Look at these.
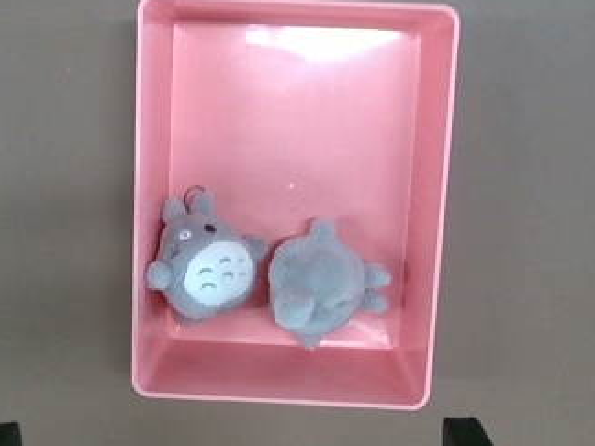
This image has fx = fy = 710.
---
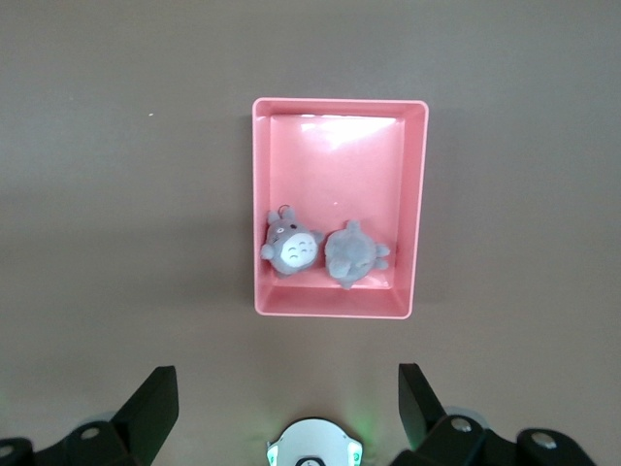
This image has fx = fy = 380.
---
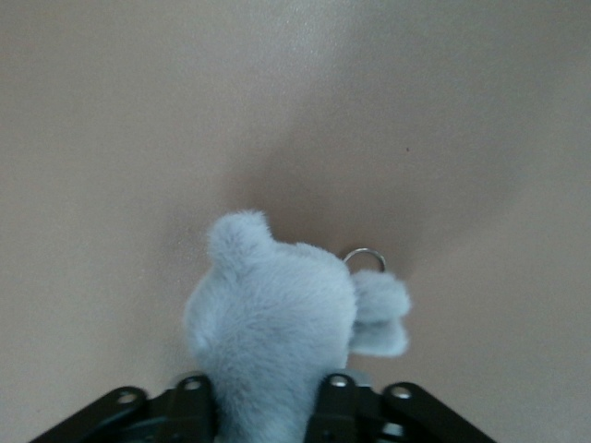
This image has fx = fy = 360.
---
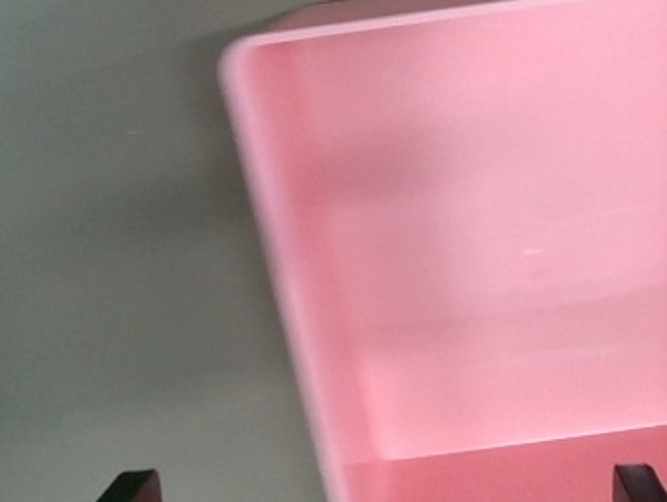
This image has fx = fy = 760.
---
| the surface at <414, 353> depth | 47.7 cm |
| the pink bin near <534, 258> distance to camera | 43.8 cm |
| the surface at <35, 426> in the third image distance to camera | 21.3 cm |
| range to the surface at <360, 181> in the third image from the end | 63.3 cm |
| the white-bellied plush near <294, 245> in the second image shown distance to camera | 58.9 cm |
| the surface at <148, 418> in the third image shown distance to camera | 10.6 cm |
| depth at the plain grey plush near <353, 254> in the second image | 59.0 cm |
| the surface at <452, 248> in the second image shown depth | 65.5 cm |
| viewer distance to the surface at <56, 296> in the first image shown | 67.6 cm |
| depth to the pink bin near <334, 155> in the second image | 62.5 cm |
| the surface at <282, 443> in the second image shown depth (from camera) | 72.4 cm |
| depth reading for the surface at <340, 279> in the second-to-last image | 13.3 cm |
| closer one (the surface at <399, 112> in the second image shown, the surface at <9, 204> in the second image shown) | the surface at <399, 112> in the second image shown |
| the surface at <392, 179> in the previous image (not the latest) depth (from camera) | 17.6 cm |
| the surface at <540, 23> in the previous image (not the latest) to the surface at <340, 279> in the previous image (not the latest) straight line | 14.6 cm |
